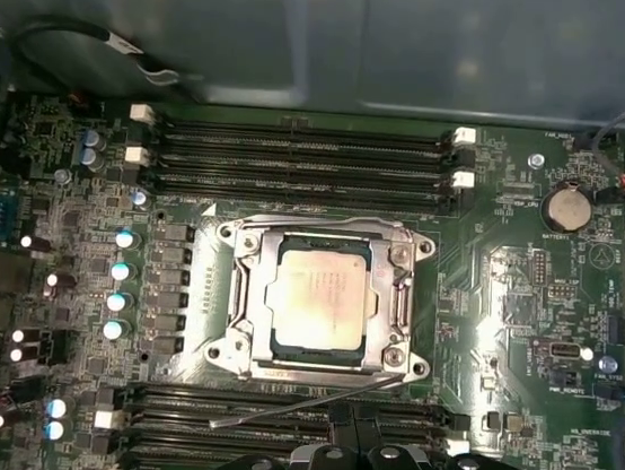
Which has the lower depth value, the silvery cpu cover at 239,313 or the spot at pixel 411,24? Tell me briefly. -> The spot at pixel 411,24 is nearer the lens.
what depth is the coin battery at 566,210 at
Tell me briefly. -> The depth is 205 millimeters.
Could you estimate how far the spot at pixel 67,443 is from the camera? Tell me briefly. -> 199 millimeters, roughly.
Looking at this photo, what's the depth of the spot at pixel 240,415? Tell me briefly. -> 198 millimeters, roughly.
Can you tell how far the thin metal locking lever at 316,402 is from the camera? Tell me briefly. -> About 197 millimeters from the camera.
